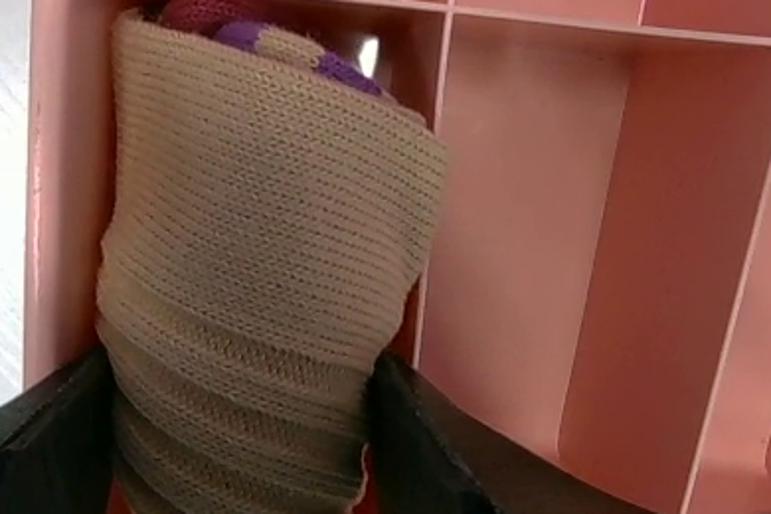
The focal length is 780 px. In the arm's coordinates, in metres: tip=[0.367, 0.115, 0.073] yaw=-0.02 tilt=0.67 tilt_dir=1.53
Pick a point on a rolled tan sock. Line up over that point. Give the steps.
Rolled tan sock: at (257, 307)
Where the gripper would land: (243, 363)
Offset right in the image ≈ 0.004 m
Offset up in the image ≈ 0.017 m
Image right, in the arm's axes = (cos(yaw), sin(yaw)) = (cos(-0.02), sin(-0.02)) = (1.000, -0.020)
Image up, in the arm's axes = (-sin(yaw), cos(yaw)) = (0.020, 1.000)
Move = offset right * image right + offset up * image up = 0.004 * (1.000, -0.020) + 0.017 * (0.020, 1.000) = (0.004, 0.017) m
Goal = tip + move = (0.367, 0.115) + (0.004, 0.017) = (0.371, 0.132) m
Distance to move = sqrt(0.004^2 + 0.017^2) = 0.017 m
Already lined up (within 0.02 m)? 0.017 < 0.02, so yes
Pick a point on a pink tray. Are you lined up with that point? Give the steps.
Pink tray: at (594, 287)
Where the gripper would land: (243, 363)
Offset right in the image ≈ 0.089 m
Offset up in the image ≈ 0.004 m
Image right, in the arm's axes = (cos(yaw), sin(yaw)) = (cos(-0.02), sin(-0.02)) = (1.000, -0.020)
Image up, in the arm's axes = (-sin(yaw), cos(yaw)) = (0.020, 1.000)
Move = offset right * image right + offset up * image up = 0.089 * (1.000, -0.020) + 0.004 * (0.020, 1.000) = (0.089, 0.002) m
Goal = tip + move = (0.367, 0.115) + (0.089, 0.002) = (0.456, 0.117) m
Distance to move = sqrt(0.089^2 + 0.002^2) = 0.089 m
Lined up (within 0.02 m)? 0.089 >= 0.02, so no
